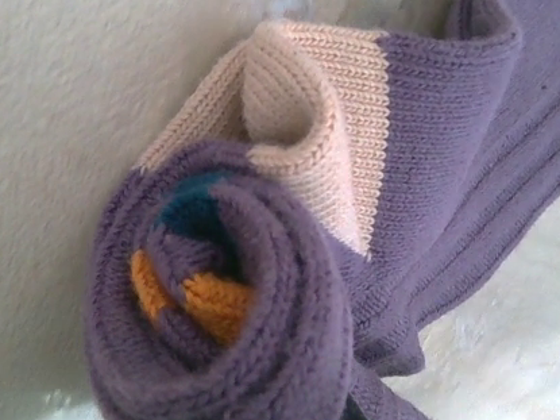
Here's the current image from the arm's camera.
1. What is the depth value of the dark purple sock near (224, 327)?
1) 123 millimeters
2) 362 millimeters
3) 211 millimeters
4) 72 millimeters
4
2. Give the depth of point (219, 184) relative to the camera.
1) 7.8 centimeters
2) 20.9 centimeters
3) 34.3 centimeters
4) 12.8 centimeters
1
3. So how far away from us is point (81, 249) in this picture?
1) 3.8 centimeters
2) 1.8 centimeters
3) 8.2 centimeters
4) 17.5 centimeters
3
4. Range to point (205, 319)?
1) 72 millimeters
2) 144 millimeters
1
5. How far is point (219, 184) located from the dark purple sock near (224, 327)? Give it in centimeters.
2.1 centimeters.
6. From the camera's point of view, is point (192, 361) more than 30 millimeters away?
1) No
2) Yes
2
